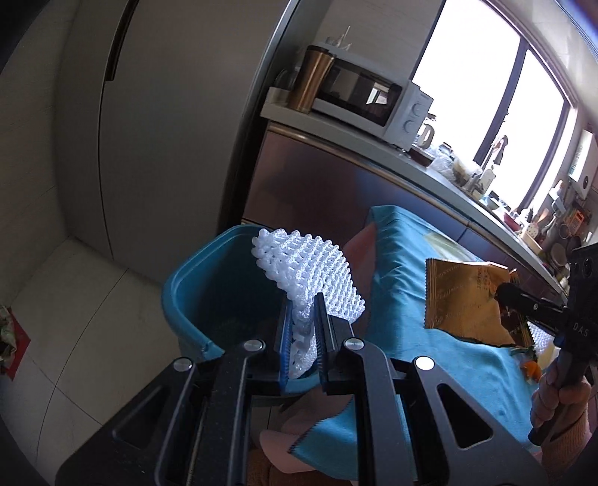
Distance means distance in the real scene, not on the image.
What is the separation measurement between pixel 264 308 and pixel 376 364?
32.6 cm

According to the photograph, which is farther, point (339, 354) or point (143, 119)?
point (143, 119)

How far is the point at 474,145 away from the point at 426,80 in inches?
19.99

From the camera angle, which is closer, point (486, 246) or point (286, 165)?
point (286, 165)

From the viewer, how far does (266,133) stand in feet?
1.83

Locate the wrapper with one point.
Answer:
[464, 295]

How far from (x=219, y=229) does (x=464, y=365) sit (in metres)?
0.65

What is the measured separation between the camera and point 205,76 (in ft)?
1.27

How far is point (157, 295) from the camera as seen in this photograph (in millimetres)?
826

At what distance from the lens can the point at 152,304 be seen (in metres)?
0.78

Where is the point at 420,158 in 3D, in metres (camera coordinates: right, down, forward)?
(0.459, -0.321, 0.761)

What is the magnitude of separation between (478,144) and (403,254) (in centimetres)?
136.7

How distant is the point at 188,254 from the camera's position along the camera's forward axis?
0.70 m

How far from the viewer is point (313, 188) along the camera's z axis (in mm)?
635

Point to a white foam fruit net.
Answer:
(310,272)

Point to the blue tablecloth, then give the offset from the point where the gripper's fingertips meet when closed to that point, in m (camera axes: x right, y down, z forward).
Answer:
(429, 336), offset (0.133, 0.063, 0.067)

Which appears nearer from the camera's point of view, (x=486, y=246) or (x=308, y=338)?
(x=308, y=338)

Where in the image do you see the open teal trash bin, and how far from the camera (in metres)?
[194, 295], 0.259 metres

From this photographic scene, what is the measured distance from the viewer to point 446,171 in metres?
0.95

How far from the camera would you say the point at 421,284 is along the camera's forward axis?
0.26 meters

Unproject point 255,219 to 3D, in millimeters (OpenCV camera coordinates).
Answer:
(-144, -71, 713)
